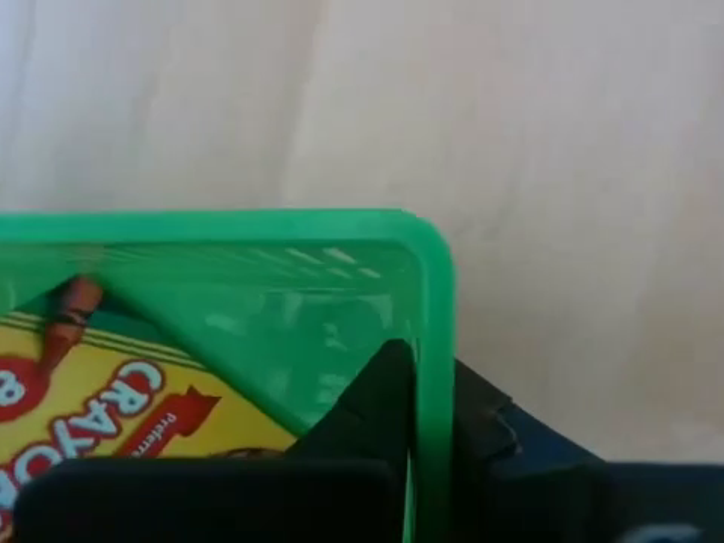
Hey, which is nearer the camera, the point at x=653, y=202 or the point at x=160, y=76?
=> The point at x=653, y=202
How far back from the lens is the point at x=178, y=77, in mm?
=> About 138 millimetres
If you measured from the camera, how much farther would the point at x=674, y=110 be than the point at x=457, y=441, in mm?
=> About 40 millimetres
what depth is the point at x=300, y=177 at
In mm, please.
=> About 130 millimetres
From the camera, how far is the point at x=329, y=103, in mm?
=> About 128 millimetres
